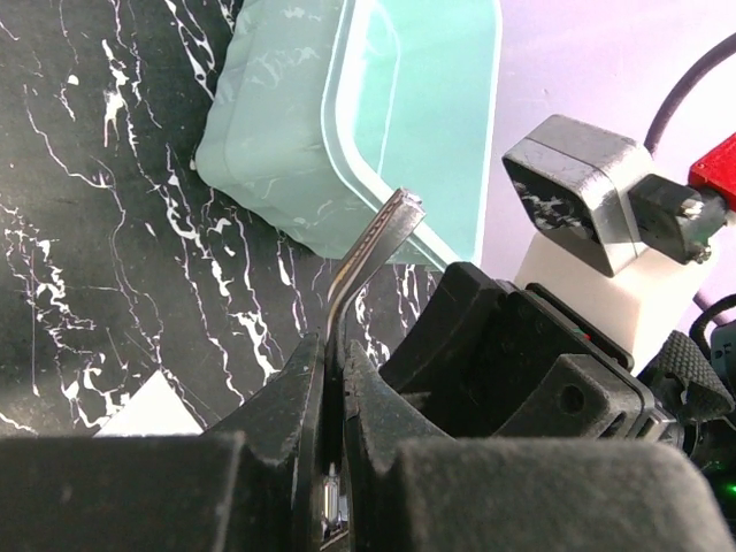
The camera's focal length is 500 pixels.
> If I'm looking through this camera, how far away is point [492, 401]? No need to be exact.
19 cm
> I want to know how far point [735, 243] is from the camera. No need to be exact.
60 cm
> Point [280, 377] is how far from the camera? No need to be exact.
10 cm
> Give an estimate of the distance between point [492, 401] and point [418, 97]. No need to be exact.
38 cm
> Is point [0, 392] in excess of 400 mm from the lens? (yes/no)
no
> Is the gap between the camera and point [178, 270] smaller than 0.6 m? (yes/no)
yes
